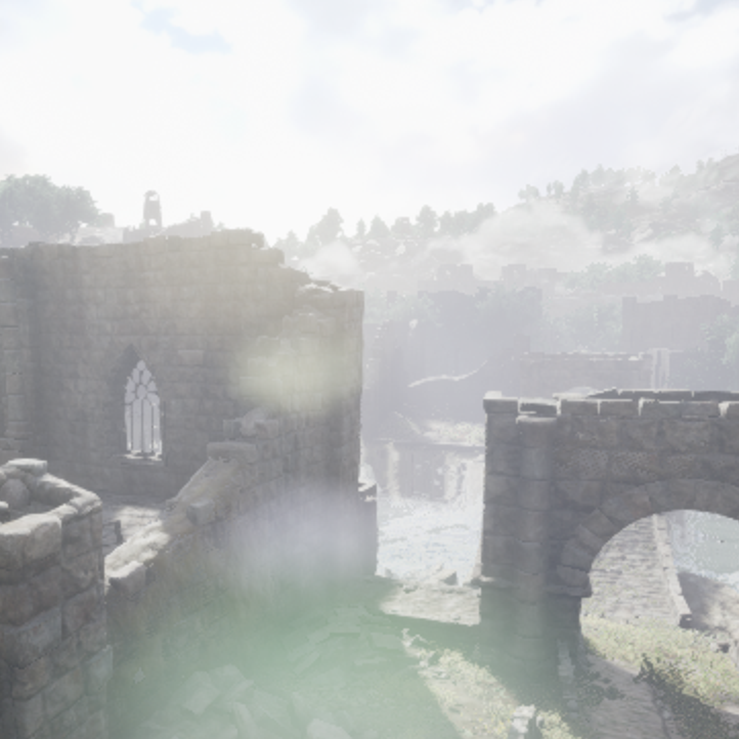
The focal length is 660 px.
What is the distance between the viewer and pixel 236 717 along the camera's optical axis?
8.70m

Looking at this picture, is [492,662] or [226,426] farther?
[492,662]

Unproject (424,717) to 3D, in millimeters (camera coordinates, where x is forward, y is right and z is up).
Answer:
(10806, 944, -6006)

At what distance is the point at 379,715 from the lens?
34.7ft

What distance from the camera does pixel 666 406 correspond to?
12.7 m

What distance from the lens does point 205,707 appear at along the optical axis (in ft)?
29.2

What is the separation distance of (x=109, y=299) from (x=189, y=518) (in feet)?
31.2

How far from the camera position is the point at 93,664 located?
727 centimetres

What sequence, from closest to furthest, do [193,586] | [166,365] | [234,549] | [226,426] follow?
[193,586] → [234,549] → [226,426] → [166,365]

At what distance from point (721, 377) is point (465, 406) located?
59.0 feet

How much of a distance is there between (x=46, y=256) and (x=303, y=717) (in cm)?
1458

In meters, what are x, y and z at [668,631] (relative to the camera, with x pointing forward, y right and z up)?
(17.29, 7.76, -6.92)

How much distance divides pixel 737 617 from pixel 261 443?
1703cm

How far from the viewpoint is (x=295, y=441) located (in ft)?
45.3

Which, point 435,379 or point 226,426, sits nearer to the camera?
point 226,426

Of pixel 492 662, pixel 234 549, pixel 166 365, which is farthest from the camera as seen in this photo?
pixel 166 365

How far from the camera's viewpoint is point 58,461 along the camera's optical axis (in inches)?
736

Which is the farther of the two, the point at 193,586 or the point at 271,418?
the point at 271,418

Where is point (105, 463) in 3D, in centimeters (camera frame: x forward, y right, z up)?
(1802, -762, -272)

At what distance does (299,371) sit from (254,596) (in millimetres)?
4741

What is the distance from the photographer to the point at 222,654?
35.1 ft

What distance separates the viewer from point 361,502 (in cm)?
1784

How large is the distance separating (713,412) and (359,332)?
302 inches
